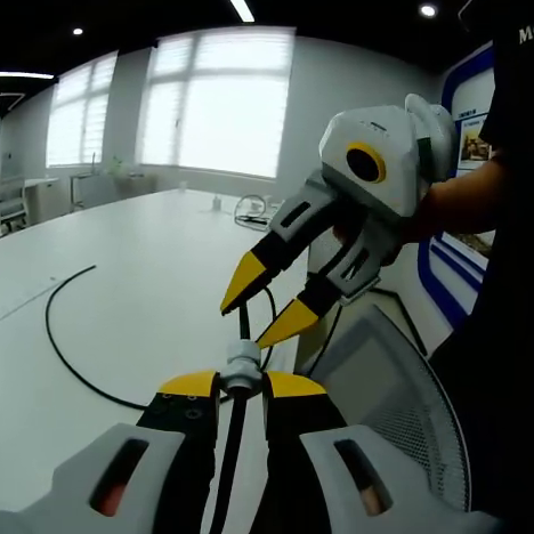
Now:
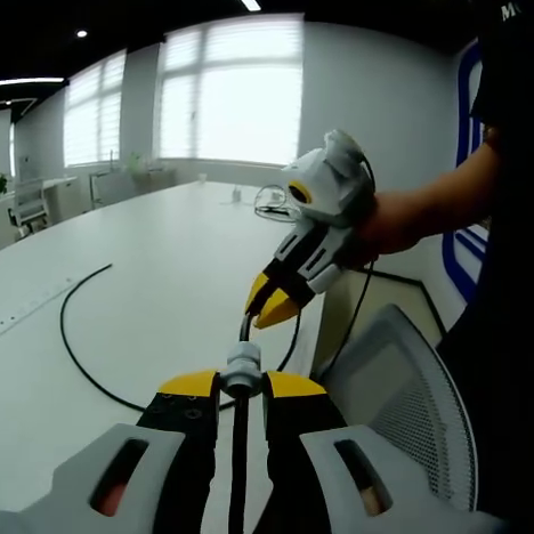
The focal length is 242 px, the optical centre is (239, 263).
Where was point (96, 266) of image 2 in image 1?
[80, 266]
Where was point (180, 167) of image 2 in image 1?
[161, 173]
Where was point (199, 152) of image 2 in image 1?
[180, 159]
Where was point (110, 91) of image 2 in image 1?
[97, 93]
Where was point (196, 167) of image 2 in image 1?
[177, 174]
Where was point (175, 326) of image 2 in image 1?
[161, 327]
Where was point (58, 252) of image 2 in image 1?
[42, 251]
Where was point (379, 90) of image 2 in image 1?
[363, 106]
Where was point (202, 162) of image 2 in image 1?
[183, 170]
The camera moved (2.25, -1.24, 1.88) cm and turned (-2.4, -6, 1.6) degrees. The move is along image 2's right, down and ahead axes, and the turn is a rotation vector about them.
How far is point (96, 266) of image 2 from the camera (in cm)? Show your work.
Same point in image 1: (80, 266)
Lens distortion: too large to triangulate
Depth ≈ 62.3 cm
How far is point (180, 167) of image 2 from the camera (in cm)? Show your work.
Same point in image 1: (161, 173)
Lens distortion: too large to triangulate
Depth ≈ 277.2 cm
